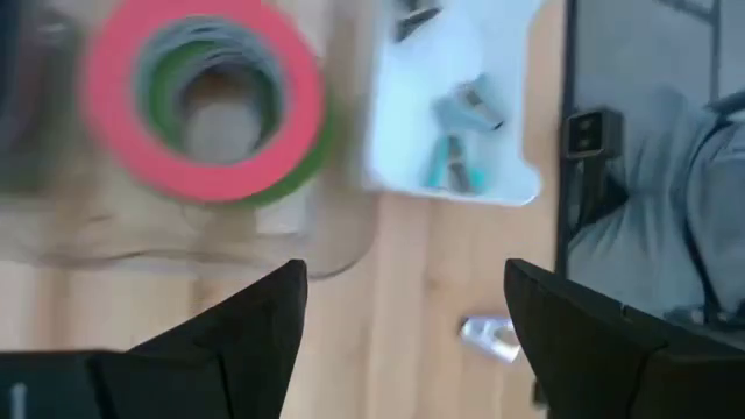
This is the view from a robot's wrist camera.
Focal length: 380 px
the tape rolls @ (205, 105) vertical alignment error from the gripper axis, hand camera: up 37 mm
